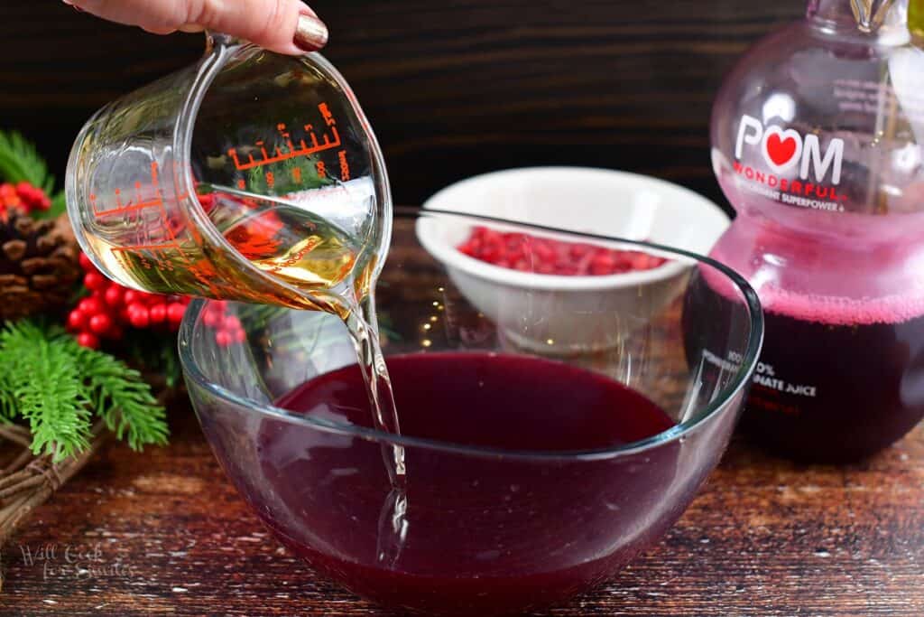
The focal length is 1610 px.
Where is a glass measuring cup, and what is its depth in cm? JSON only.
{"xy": [235, 182], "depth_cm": 57.9}
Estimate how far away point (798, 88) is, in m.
0.618
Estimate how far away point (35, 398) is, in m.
0.638
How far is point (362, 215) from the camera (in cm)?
58.8
